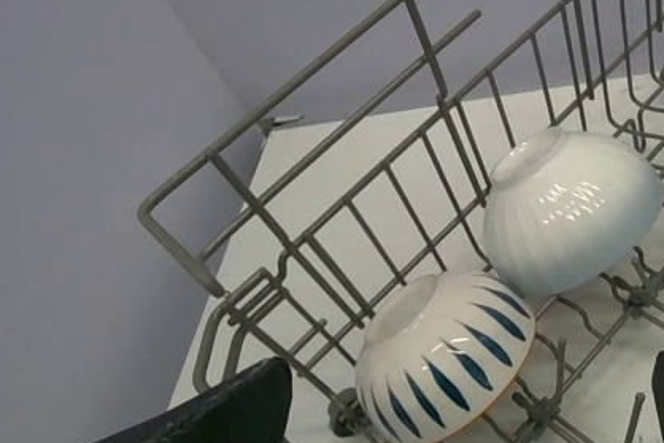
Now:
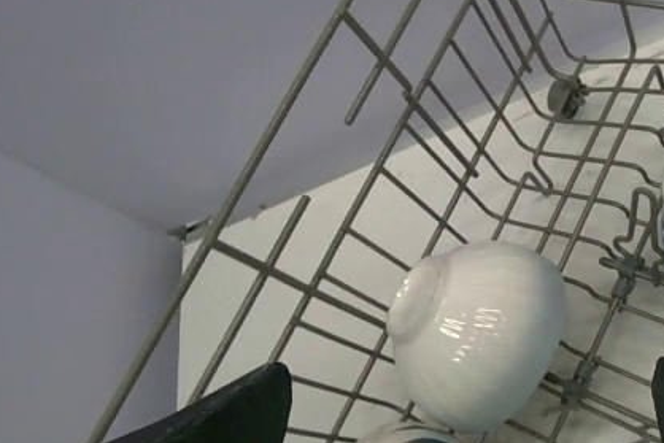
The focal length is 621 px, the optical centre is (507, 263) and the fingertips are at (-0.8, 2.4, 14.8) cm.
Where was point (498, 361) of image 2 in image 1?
[581, 234]
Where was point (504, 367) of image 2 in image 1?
[584, 242]
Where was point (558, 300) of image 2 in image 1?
[652, 200]
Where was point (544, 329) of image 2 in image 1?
[631, 220]
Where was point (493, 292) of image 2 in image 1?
[599, 171]
